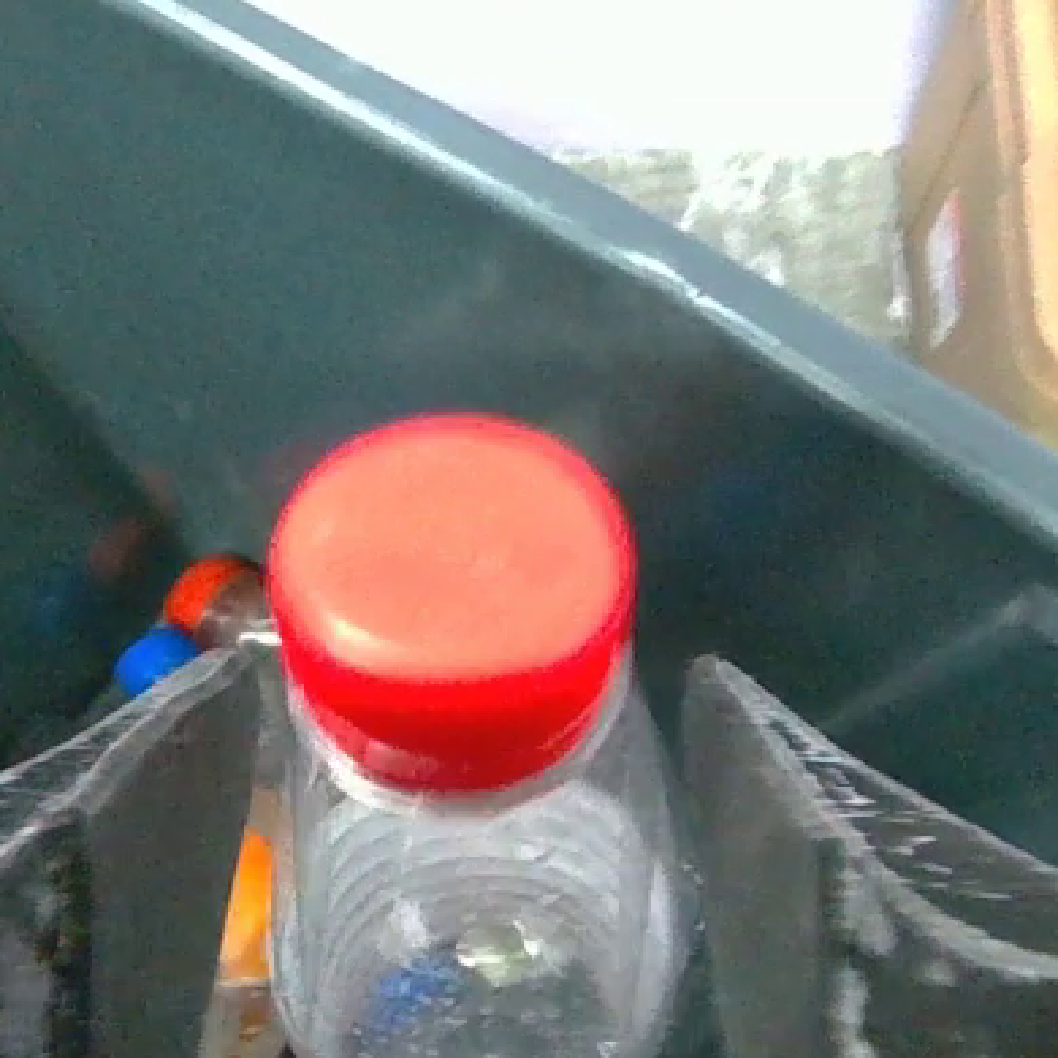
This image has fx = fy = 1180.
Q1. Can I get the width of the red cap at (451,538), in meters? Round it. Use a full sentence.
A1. The red cap at (451,538) is approximately 0.04 m in width.

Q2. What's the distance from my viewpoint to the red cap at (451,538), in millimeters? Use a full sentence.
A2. Along the camera's viewing axis, the red cap at (451,538) is 119 mm out.

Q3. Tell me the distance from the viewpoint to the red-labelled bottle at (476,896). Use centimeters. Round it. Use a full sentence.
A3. The estimated depth of the red-labelled bottle at (476,896) from the camera is 14 cm.

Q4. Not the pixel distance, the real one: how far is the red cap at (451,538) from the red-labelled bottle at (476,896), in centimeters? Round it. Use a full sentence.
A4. The real-world distance between the red cap at (451,538) and the red-labelled bottle at (476,896) is approximately 5 cm.

